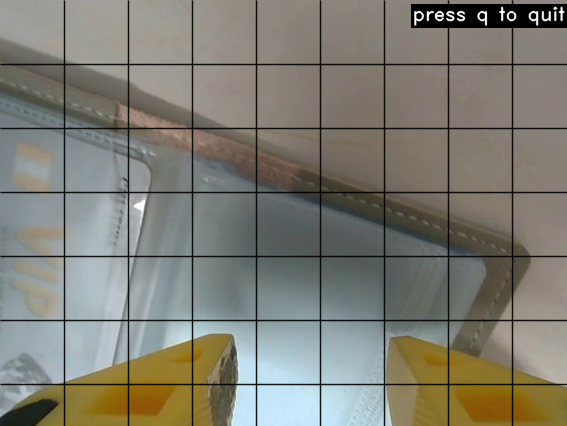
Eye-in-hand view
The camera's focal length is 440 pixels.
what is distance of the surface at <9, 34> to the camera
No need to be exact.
4 in

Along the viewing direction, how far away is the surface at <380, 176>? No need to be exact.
4 in

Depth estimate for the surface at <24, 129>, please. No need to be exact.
4 in

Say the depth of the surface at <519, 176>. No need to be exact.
4 in

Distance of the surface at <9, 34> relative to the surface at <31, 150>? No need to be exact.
1 in

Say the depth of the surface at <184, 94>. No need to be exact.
4 in

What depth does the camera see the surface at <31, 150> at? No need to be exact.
4 in

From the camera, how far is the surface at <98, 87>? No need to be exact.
4 in

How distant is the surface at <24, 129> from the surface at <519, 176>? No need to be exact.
5 in

